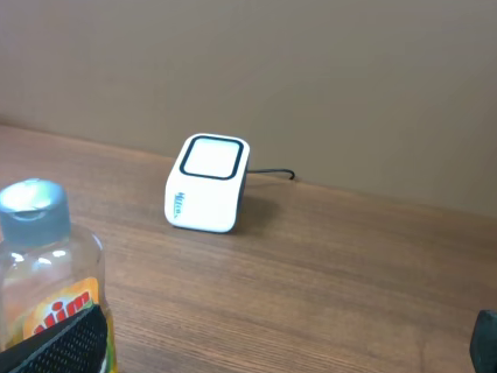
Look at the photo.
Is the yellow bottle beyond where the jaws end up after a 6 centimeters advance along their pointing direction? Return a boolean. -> True
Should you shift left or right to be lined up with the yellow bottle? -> I'm going with left.
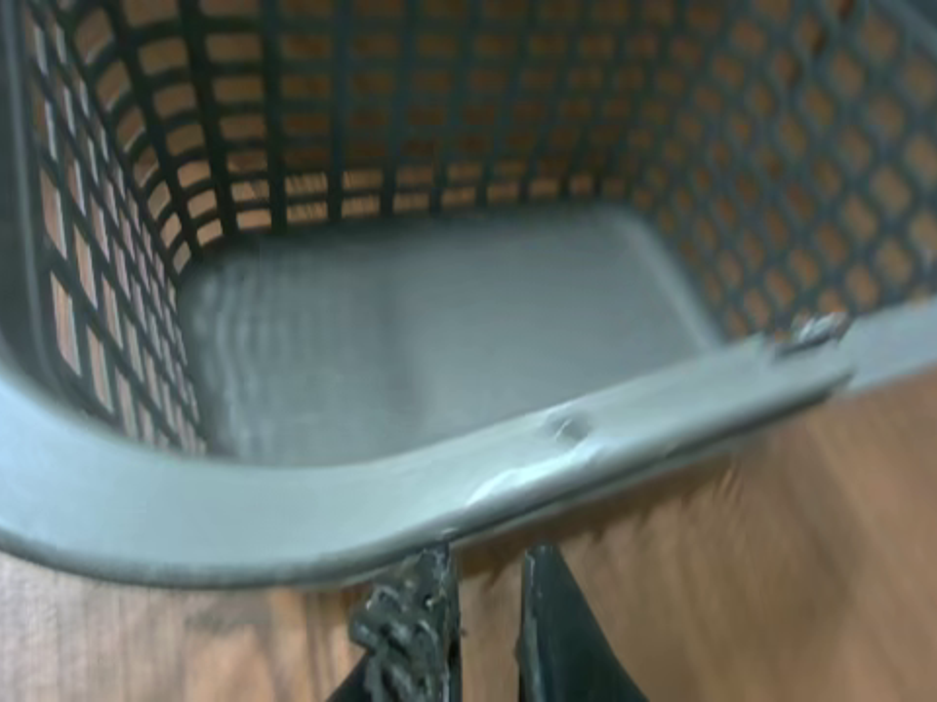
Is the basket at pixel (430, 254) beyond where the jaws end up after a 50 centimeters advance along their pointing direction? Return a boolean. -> False
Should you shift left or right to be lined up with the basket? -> I'm going with left.
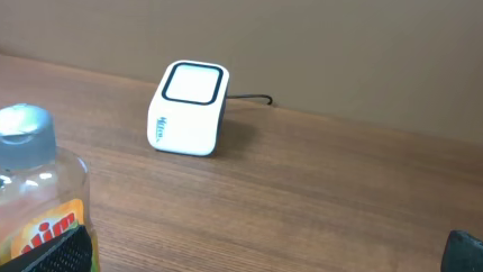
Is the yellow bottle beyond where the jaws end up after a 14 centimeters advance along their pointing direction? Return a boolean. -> False
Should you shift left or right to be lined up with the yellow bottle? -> I'm going with left.
